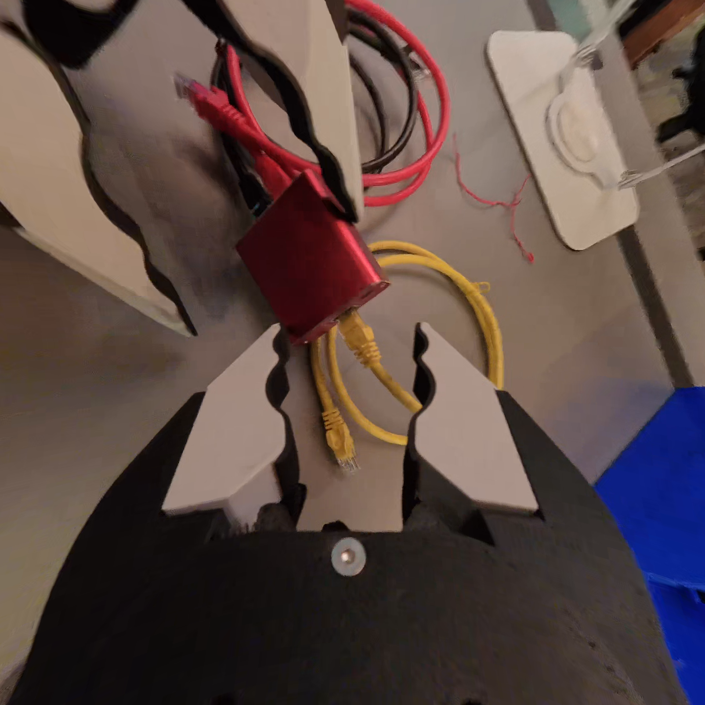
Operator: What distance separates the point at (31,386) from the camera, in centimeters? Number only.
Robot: 13.2
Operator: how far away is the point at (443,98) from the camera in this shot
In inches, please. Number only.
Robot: 8.2
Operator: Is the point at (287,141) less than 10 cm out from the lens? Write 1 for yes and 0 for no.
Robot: 0
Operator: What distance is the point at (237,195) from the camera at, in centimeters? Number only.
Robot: 17.7
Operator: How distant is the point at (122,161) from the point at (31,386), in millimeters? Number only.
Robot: 120
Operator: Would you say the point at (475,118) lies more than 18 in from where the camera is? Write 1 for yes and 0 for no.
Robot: 0
